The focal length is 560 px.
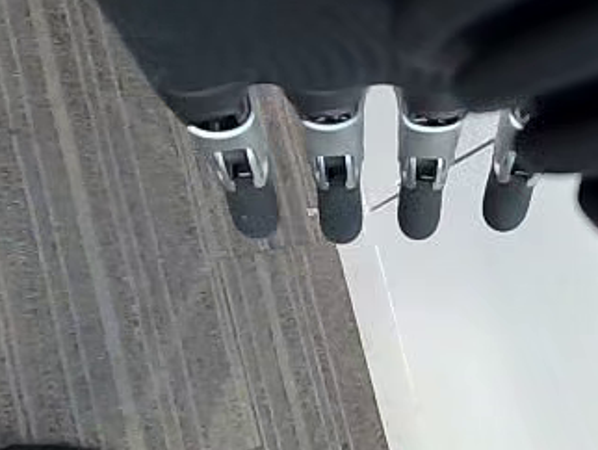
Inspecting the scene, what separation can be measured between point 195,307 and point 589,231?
41.7 centimetres

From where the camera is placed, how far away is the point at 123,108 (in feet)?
2.117

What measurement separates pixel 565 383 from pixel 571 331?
0.162 ft

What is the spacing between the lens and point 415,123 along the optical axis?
0.127 meters

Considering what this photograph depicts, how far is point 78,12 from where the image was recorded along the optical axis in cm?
64.6

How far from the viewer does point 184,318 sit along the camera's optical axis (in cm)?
63.1

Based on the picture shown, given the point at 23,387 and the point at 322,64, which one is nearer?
the point at 322,64

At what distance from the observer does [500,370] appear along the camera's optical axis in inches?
19.73

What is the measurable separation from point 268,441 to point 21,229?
0.324m

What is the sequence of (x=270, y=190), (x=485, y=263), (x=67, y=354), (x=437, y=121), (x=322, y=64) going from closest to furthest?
(x=322, y=64) < (x=437, y=121) < (x=270, y=190) < (x=485, y=263) < (x=67, y=354)

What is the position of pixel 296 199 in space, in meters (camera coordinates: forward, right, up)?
(0.698, -0.002, 0.032)

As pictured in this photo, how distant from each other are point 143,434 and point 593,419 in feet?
1.372

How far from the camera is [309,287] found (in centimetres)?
68.5

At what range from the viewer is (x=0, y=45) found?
61.5 cm

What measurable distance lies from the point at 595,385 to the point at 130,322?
441 millimetres

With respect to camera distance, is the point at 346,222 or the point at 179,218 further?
the point at 179,218

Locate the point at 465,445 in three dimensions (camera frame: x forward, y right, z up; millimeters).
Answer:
(585, 175, -233)

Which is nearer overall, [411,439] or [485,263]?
[485,263]

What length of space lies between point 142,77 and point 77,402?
1.102ft

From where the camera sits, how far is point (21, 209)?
597 millimetres

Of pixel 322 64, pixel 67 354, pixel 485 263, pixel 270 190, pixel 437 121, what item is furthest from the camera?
pixel 67 354

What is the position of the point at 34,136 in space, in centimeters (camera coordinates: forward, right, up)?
(61.1, -25.3, 8.8)

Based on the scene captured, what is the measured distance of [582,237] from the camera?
14.82 inches
